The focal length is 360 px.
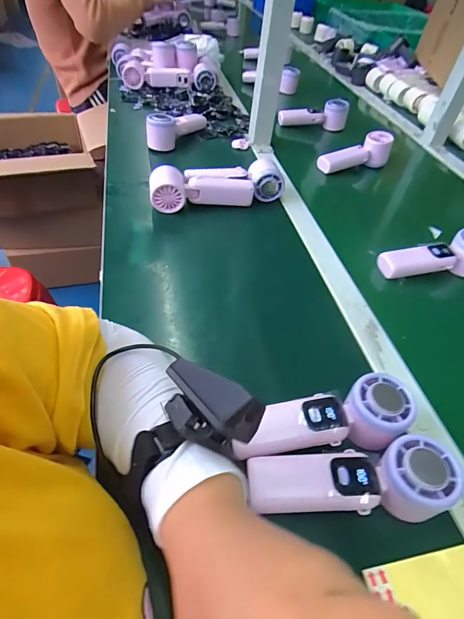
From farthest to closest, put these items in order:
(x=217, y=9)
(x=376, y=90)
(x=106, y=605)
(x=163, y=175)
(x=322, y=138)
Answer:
(x=217, y=9) → (x=376, y=90) → (x=322, y=138) → (x=163, y=175) → (x=106, y=605)

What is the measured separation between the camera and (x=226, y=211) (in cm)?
61.0

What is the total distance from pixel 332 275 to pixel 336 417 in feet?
0.804

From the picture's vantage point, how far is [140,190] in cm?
63.6

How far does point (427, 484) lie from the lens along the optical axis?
0.893 feet

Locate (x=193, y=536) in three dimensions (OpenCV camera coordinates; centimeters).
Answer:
(-1.9, 11.2, 17.6)

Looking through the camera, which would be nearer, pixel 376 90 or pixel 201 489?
pixel 201 489

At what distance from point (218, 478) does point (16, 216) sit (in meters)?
1.342

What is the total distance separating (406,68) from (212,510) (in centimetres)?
140.9

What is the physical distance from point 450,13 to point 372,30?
54.9 centimetres

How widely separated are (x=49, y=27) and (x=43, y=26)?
0.060 m

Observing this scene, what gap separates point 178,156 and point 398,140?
2.290 feet

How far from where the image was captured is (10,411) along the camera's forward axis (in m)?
0.199

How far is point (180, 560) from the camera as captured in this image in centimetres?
17.1

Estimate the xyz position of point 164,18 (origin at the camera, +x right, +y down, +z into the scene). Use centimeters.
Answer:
(-25.8, -111.1, 135.4)

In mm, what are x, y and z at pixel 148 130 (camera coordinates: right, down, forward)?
(-167, -359, 712)

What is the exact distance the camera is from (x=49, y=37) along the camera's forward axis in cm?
123.1

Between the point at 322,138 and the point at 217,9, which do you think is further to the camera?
the point at 217,9

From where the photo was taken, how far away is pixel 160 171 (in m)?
0.574

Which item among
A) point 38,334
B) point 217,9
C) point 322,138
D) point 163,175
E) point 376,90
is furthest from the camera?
point 217,9

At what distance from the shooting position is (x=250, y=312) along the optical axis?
638 millimetres

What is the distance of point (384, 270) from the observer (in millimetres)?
519
